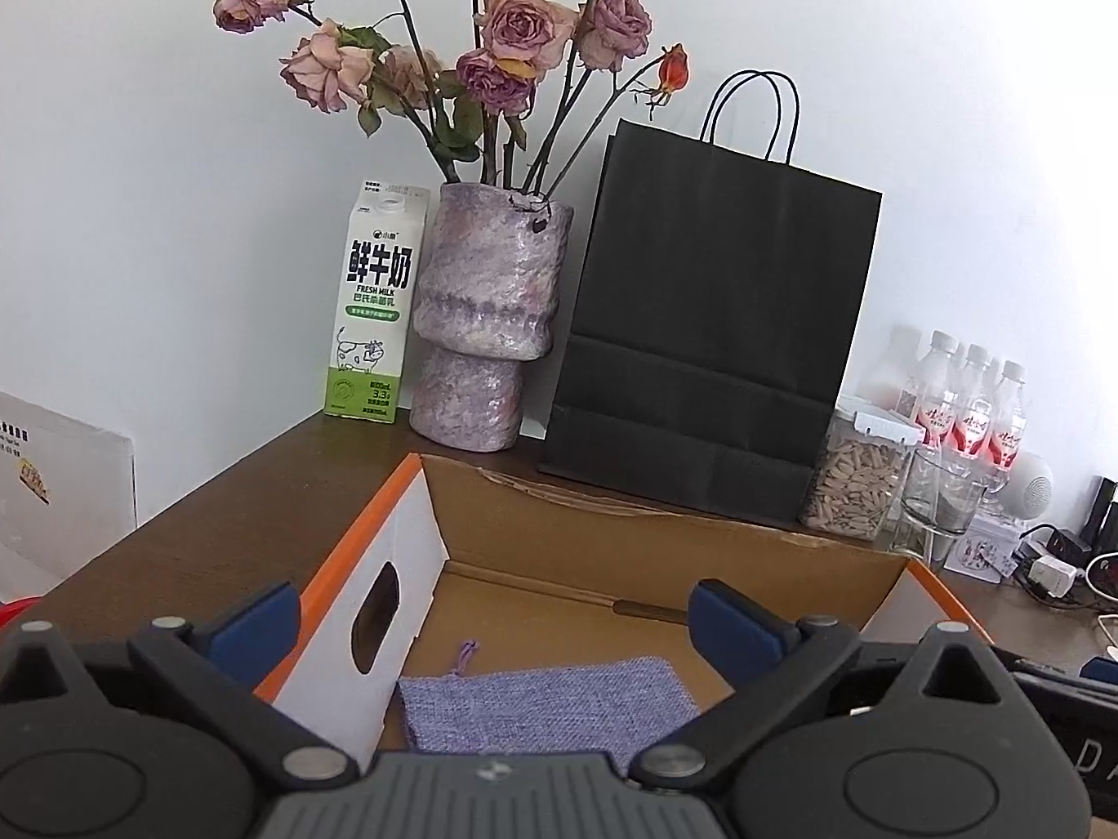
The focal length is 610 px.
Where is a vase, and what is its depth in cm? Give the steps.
Position in the image: (489, 280)
Edges: (461, 448), (505, 190)
Apparent size = √((505 - 461)² + (448 - 190)²) = 262 px
Physical size ≈ 23.7 cm
Depth = focal length × physical size / apparent size = 610 × 23.7 / 262 = 55.2 cm
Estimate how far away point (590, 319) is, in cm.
51.5
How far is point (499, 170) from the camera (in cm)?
49.4
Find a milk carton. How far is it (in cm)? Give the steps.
Position in the image: (380, 269)
Edges: (357, 417), (393, 186)
Apparent size = √((393 - 357)² + (417 - 186)²) = 234 px
Physical size ≈ 22.9 cm
Depth = focal length × physical size / apparent size = 610 × 22.9 / 234 = 59.7 cm
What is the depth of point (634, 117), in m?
0.545
